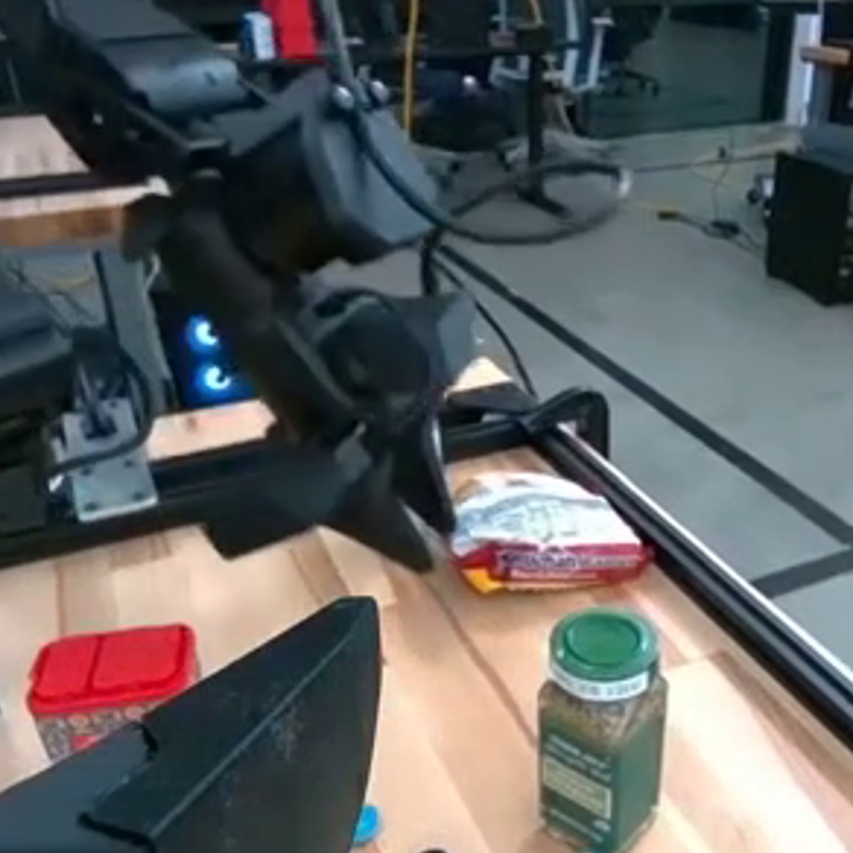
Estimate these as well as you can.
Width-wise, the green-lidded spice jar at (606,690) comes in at 53 mm.
